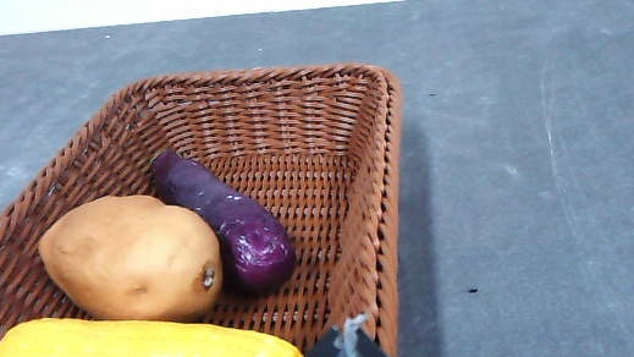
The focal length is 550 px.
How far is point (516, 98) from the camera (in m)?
0.457
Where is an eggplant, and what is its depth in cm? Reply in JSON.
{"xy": [259, 253], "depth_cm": 25.7}
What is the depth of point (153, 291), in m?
0.226
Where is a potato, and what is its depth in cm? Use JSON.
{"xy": [131, 258], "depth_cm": 22.7}
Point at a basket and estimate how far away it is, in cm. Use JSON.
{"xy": [299, 137], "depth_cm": 38.8}
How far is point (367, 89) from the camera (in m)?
0.358
